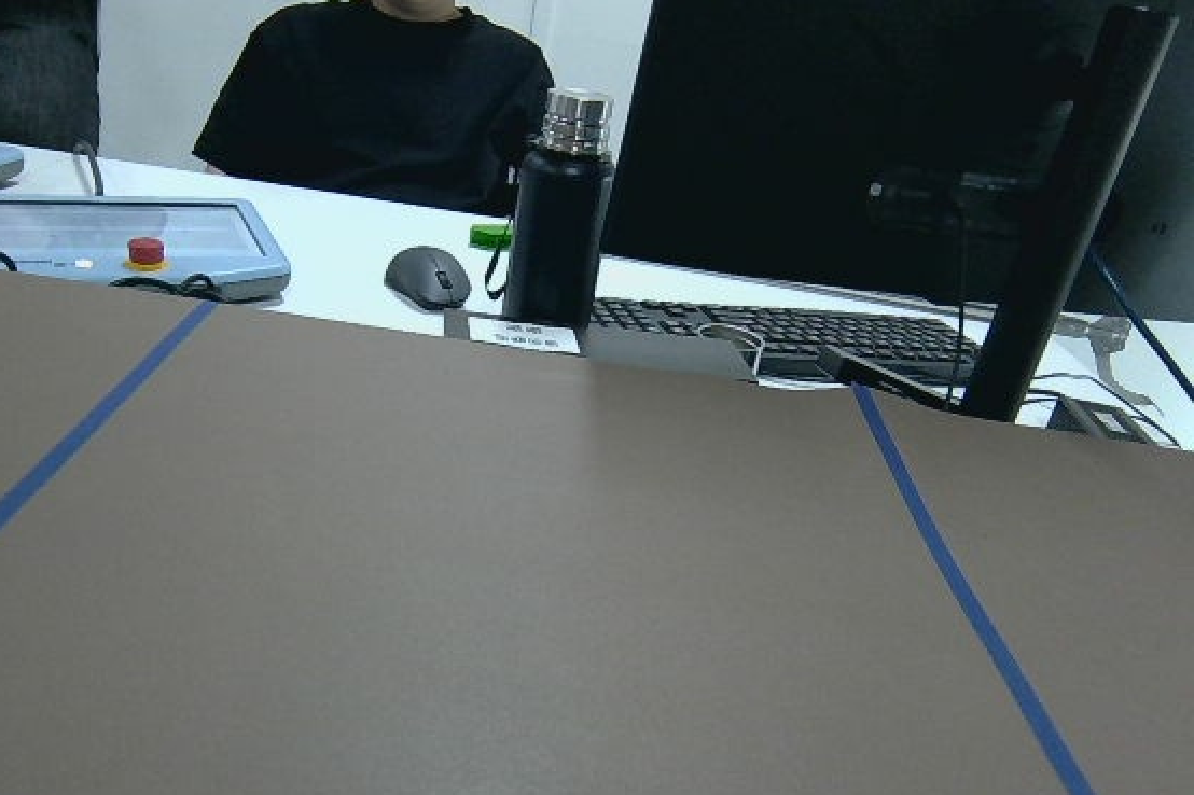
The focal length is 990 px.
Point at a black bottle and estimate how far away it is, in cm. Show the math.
Position in the image: (570, 169)
Opposite edges: (548, 322), (577, 91)
Size in the image = √((577 - 548)² + (322 - 91)²) = 233 px
Physical size ≈ 15.9 cm
Distance from the camera = focal length · physical size / size in the image = 990 · 15.9 / 233 = 67.6 cm
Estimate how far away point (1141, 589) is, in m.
0.450
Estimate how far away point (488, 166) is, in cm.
143.4
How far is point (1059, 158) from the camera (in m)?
0.609
